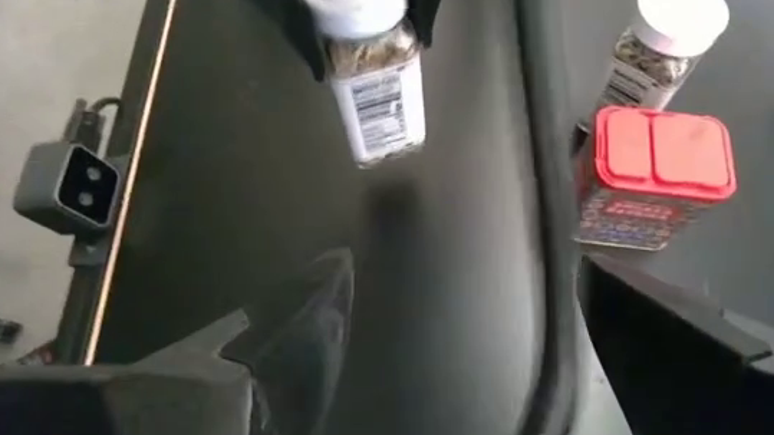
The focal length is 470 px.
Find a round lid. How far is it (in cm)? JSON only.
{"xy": [682, 9], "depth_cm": 24.4}
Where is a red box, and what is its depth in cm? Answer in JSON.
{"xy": [654, 162], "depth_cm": 23.5}
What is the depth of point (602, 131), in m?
0.244
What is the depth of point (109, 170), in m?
0.316
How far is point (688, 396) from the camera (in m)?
0.069
